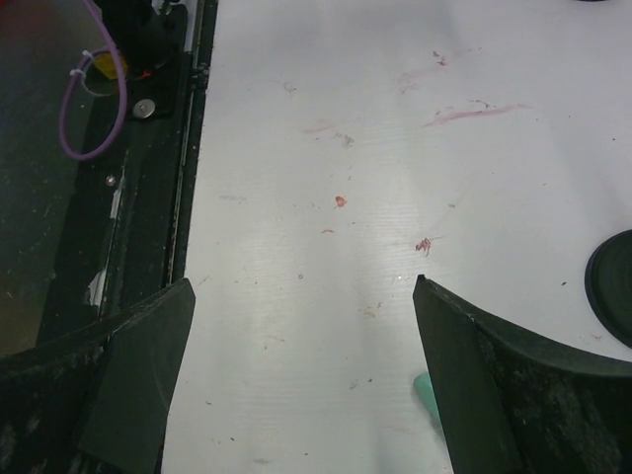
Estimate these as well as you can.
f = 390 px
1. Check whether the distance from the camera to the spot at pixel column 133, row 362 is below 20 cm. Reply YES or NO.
YES
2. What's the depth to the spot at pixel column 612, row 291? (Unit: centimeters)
30.8 cm
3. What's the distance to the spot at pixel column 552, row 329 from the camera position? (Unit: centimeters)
31.3 cm
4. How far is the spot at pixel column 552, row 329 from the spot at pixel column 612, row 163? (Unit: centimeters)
17.7 cm
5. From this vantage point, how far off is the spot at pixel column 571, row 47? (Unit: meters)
0.424 m
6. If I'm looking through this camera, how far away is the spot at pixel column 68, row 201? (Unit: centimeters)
43.7 cm
